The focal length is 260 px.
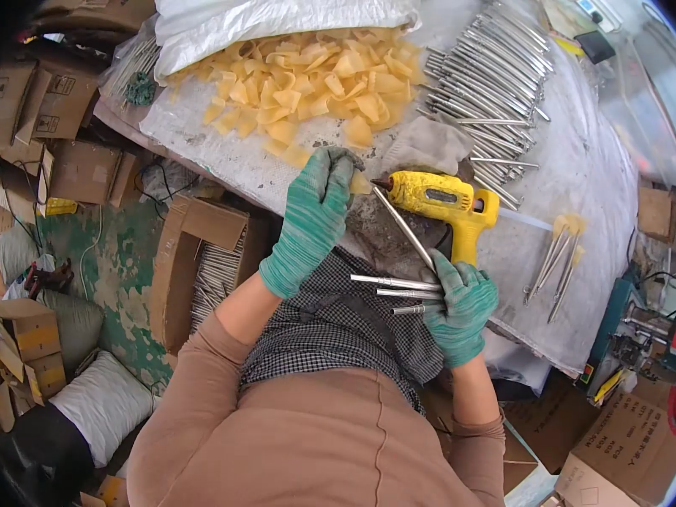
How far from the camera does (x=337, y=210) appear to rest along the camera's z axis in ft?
0.773

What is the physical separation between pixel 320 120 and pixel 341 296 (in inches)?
10.73

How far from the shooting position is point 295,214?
0.237 meters

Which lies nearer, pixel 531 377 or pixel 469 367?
pixel 469 367

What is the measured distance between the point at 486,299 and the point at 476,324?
0.093 feet

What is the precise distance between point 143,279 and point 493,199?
125.5 centimetres

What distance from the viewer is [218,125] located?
32.7cm

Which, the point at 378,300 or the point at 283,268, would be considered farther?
the point at 378,300

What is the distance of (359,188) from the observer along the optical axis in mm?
255

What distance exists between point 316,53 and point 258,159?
172 mm

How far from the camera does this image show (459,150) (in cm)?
26.9

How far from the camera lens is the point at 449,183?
10.66 inches

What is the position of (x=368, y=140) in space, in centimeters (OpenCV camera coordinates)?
(3.9, -15.1, 32.6)

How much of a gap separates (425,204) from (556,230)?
0.289 meters

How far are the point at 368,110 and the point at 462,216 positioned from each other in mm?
184

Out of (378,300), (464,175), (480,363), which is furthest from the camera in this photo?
(378,300)

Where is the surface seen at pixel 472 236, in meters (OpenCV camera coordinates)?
(0.170, -0.023, 0.300)

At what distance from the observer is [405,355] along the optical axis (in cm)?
42.9

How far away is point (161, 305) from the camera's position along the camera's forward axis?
608 mm

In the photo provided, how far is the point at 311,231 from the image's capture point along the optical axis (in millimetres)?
233

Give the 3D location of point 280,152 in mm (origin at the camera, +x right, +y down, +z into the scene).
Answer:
(-78, -137, 329)

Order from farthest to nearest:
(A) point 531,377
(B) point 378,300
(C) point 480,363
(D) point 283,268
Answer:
(A) point 531,377, (B) point 378,300, (C) point 480,363, (D) point 283,268
